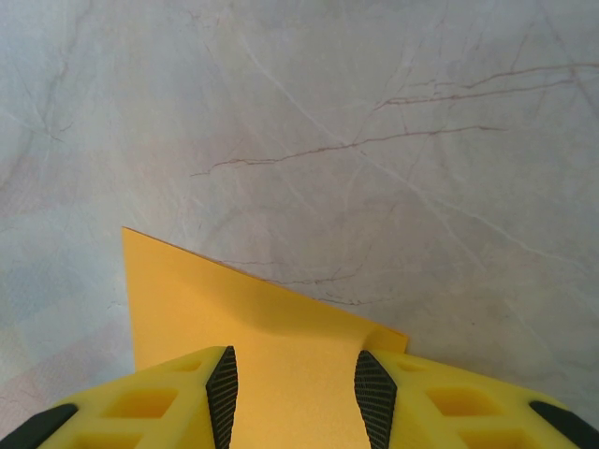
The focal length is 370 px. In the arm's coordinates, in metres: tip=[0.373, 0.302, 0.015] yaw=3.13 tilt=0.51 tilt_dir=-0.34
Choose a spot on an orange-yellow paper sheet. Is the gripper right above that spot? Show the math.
Orange-yellow paper sheet: at (298, 345)
Going straight down, the gripper lands at: (312, 350)
Offset right in the image ≈ -0.004 m
Offset up in the image ≈ 0.001 m
Image right, in the arm's axes = (cos(yaw), sin(yaw)) = (cos(3.13), sin(3.13)) = (-1.000, 0.012)
Image up, in the arm's axes = (-sin(yaw), cos(yaw)) = (-0.012, -1.000)
Move = offset right × image right + offset up × image up = -0.004 × (-1.000, 0.012) + 0.001 × (-0.012, -1.000) = (0.004, -0.001) m
Goal = tip + move = (0.373, 0.302) + (0.004, -0.001) = (0.377, 0.301) m
Distance to move = √(0.004² + (-0.001)²) = 0.004 m
Lined up (within 0.02 m)? 0.004 < 0.02, so yes
